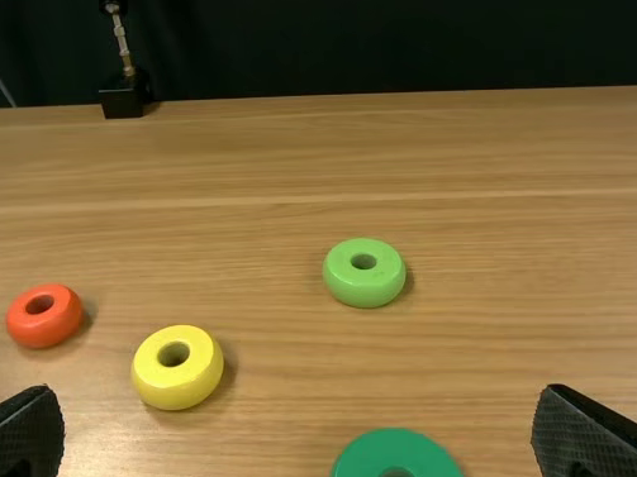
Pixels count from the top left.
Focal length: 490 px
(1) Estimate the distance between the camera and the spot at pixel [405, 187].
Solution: 424 millimetres
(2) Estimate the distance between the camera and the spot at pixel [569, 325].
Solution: 298 millimetres
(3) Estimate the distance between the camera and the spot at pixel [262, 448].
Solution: 239 millimetres
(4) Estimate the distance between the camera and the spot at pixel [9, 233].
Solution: 388 millimetres
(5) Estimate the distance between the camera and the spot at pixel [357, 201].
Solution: 410 millimetres
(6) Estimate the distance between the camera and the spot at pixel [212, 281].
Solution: 337 millimetres
